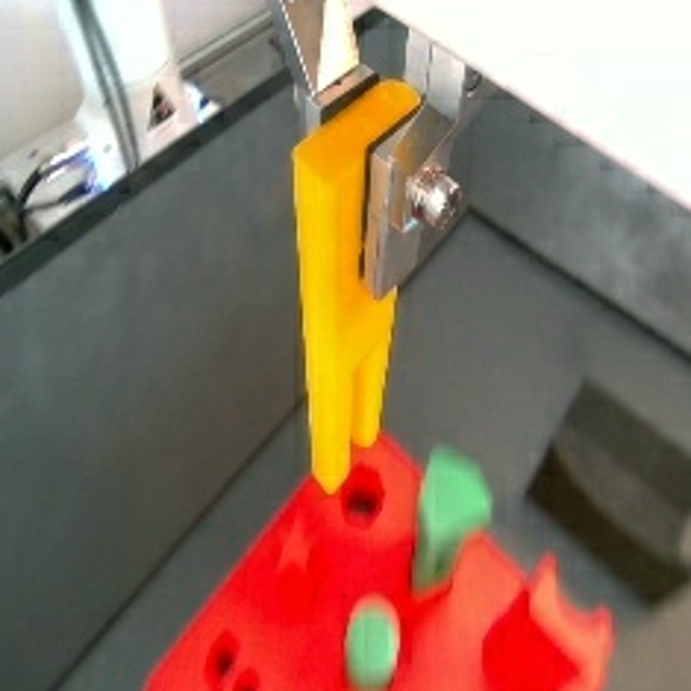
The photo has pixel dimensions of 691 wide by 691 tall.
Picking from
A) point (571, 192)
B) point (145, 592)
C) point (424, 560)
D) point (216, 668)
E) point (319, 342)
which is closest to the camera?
point (319, 342)

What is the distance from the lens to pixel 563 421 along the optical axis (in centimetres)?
46.5

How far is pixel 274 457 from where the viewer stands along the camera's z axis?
452mm

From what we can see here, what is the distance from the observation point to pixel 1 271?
0.33 m

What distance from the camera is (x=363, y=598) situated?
13.52 inches

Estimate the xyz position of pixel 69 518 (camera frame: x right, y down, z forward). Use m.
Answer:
(-0.220, 0.104, 0.358)

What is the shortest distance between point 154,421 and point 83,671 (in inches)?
6.19

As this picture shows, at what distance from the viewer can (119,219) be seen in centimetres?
37.8

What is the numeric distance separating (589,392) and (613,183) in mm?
205

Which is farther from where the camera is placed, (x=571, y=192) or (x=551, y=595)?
(x=571, y=192)

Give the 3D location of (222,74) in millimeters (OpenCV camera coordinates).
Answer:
(-259, -426, 950)

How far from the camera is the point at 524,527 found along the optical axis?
420mm

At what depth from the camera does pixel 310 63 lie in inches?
4.58

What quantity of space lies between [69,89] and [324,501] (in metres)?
0.70

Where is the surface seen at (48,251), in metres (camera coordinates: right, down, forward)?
(-0.232, -0.055, 0.349)

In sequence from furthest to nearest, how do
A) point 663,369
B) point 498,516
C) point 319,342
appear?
point 663,369
point 498,516
point 319,342

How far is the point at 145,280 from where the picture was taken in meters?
0.39

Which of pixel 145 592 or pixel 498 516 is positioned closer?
pixel 145 592

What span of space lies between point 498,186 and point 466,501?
0.41 m

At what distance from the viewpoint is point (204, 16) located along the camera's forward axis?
0.90m

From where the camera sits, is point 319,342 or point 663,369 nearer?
point 319,342

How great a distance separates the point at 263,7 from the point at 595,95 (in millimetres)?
1065

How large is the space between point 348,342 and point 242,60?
0.95 meters
